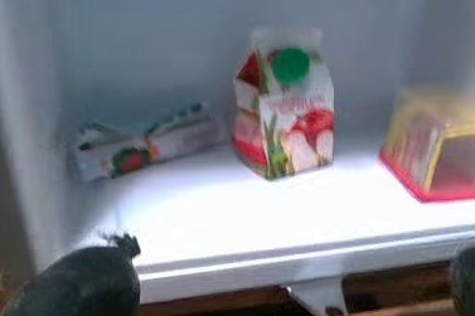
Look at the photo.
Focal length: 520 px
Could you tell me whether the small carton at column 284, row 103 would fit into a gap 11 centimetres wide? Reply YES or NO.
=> YES.
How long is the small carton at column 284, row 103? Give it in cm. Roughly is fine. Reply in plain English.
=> Physically, the small carton at column 284, row 103 is about 12 centimetres in length.
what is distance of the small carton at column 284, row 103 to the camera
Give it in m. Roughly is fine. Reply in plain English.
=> The small carton at column 284, row 103 has a depth from the camera of 0.41 metres.
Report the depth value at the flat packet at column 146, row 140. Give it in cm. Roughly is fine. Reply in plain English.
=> Measured from the camera, the flat packet at column 146, row 140 is 43 centimetres away.
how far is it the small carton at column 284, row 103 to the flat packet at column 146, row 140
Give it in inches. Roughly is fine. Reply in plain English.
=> The straight-line distance between the small carton at column 284, row 103 and the flat packet at column 146, row 140 is 5 inches.
